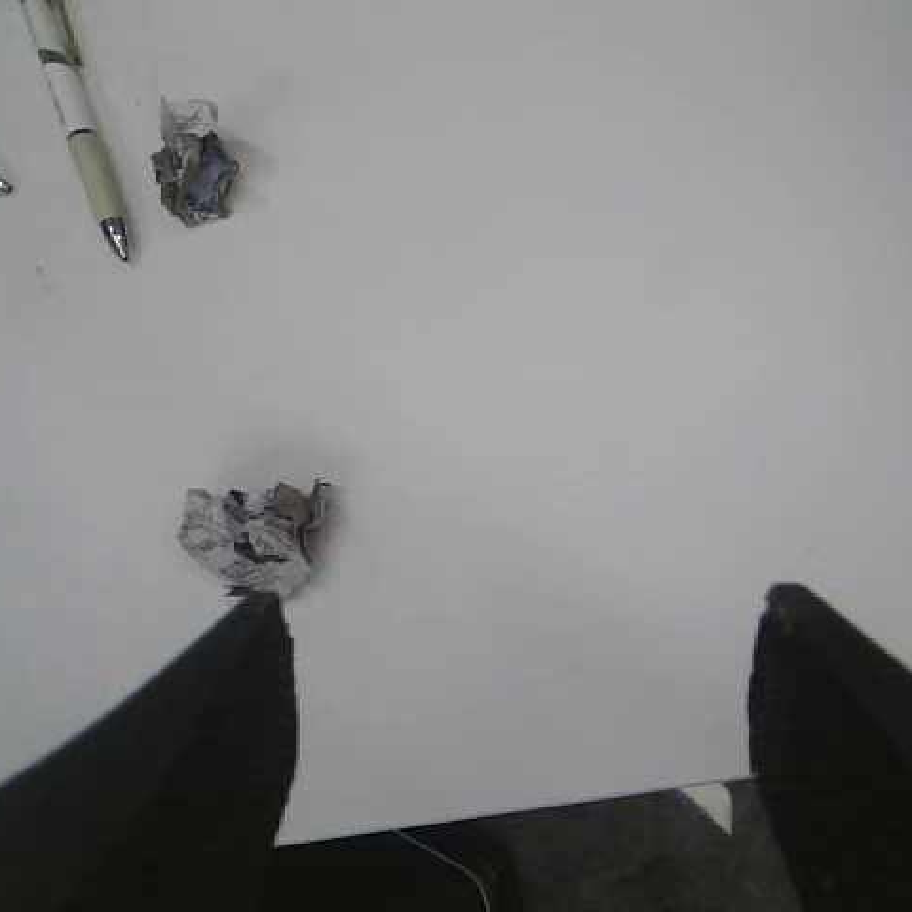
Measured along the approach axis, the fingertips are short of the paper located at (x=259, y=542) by 171 millimeters.
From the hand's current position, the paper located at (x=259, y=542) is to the left.
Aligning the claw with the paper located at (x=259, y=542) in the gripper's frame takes 84 millimeters to the left and 94 millimeters down.
